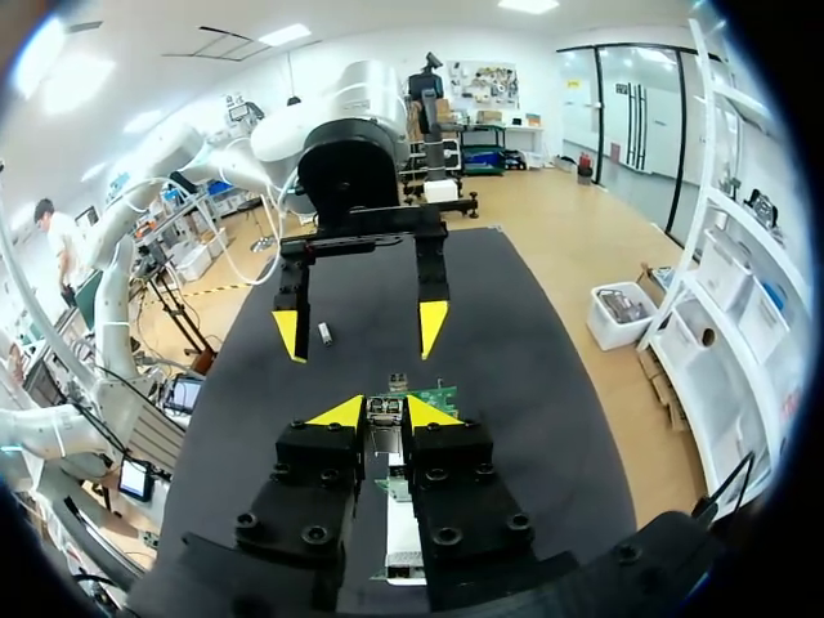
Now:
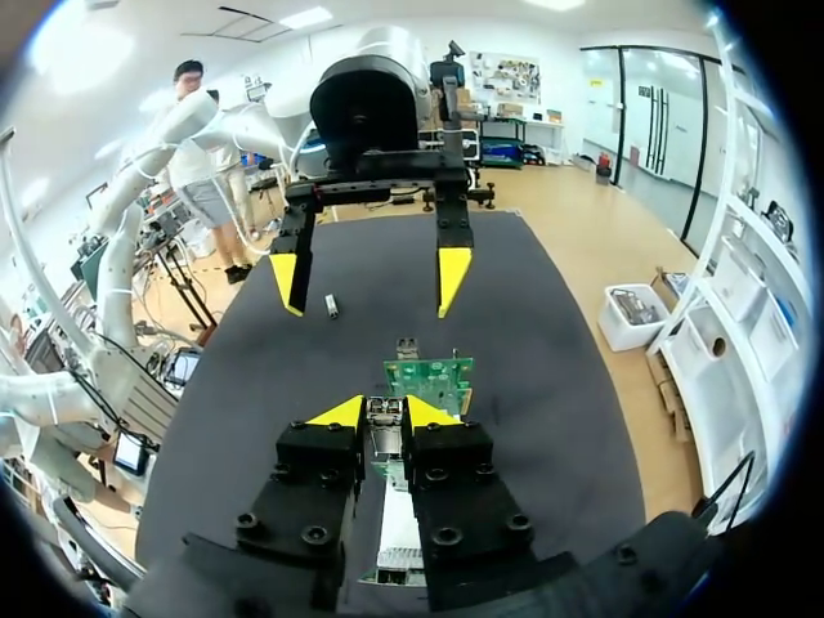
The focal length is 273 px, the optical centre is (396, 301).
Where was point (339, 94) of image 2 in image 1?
[324, 163]
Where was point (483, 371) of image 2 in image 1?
[468, 392]
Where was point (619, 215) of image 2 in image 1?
[603, 214]
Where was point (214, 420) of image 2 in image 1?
[222, 447]
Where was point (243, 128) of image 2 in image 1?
[230, 164]
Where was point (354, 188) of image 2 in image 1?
[342, 243]
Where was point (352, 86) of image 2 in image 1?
[335, 156]
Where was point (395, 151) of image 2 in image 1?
[378, 208]
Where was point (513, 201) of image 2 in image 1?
[496, 209]
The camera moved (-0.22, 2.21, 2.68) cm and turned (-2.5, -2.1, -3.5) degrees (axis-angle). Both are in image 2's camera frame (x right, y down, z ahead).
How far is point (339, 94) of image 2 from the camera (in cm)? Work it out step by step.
Match in image 1: (324, 163)
Lens distortion: too large to triangulate
Depth ≈ 12.9 cm
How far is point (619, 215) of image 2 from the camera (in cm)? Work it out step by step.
Match in image 1: (603, 214)
Lens distortion: too large to triangulate
Depth ≈ 208.5 cm
